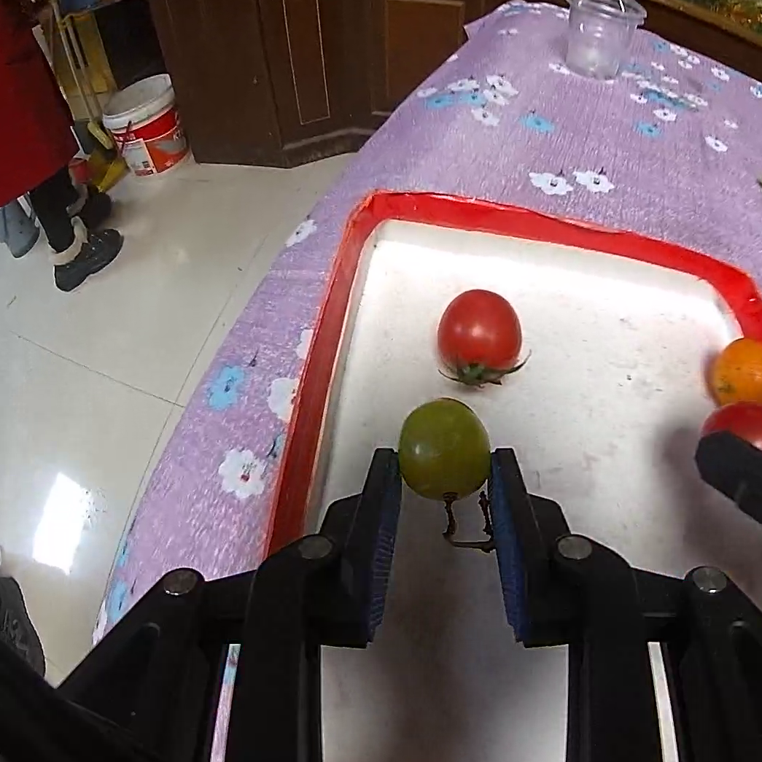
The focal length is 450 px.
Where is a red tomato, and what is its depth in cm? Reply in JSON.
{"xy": [478, 330], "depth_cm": 15.5}
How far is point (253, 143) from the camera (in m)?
1.34
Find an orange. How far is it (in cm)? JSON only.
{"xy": [745, 372], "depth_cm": 16.3}
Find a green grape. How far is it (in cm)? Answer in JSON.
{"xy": [443, 456], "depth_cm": 11.2}
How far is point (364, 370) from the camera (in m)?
0.17
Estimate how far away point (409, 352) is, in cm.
18.0
